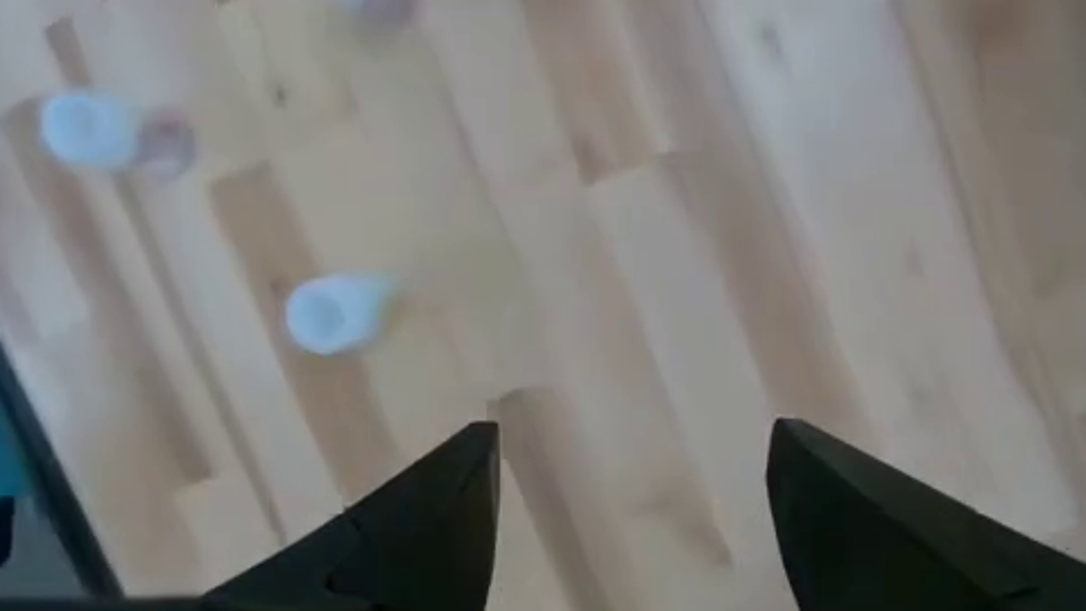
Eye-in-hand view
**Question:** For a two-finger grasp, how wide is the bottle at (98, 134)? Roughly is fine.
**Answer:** about 0.03 m

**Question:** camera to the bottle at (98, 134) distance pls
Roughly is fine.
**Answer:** about 0.31 m

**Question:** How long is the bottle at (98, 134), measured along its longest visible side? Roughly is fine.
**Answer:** about 0.07 m

